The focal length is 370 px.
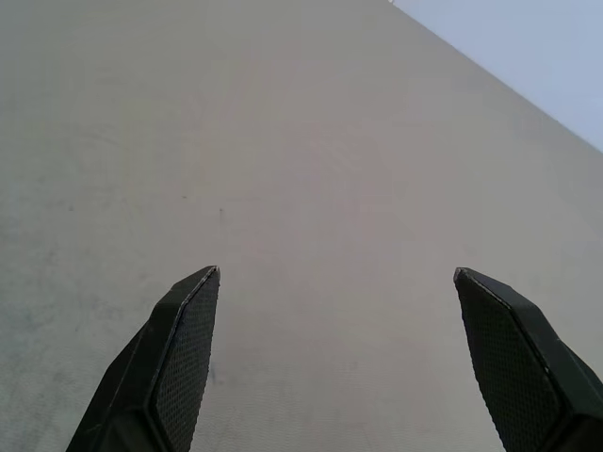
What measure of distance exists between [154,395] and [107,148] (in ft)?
0.56

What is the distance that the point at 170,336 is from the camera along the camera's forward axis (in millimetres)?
72

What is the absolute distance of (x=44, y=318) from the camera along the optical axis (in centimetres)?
14.1

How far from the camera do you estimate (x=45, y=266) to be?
15.2cm

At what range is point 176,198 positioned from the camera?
0.636 ft

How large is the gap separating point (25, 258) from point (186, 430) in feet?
0.40

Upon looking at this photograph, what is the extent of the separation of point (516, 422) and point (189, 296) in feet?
0.24

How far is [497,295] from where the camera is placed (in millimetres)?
83

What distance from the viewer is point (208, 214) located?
195mm

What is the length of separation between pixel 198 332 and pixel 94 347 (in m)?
0.08

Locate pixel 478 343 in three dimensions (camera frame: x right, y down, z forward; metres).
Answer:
(0.044, 0.029, 0.091)

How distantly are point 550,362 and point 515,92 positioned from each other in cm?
55.6

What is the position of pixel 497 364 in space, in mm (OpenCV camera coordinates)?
(44, 30, 80)

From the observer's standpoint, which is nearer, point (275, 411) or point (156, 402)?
point (156, 402)

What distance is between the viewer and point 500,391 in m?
0.08

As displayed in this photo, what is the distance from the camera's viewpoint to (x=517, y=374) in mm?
73

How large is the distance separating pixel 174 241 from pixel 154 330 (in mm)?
110

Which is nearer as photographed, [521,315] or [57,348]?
[521,315]

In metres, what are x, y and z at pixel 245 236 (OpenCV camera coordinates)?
(-0.027, 0.006, 0.193)

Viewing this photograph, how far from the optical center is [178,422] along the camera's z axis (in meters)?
0.07
